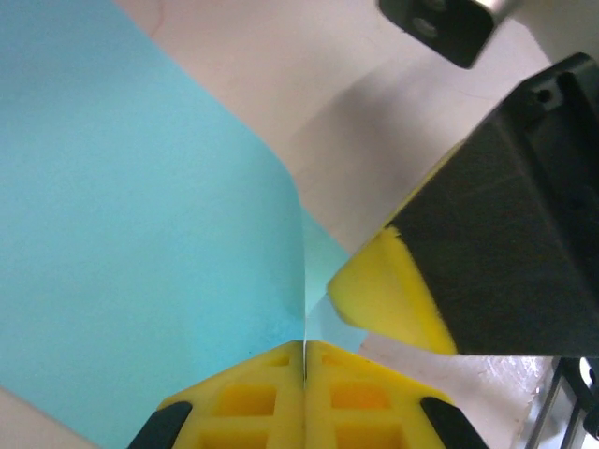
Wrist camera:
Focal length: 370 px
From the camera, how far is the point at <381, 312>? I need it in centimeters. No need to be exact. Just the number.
10
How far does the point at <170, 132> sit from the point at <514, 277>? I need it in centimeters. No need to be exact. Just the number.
11
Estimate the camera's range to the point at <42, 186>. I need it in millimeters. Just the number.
101
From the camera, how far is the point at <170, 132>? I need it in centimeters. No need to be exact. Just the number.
12
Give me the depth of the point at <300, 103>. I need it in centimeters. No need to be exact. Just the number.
15
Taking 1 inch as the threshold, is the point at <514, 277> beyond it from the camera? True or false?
True.
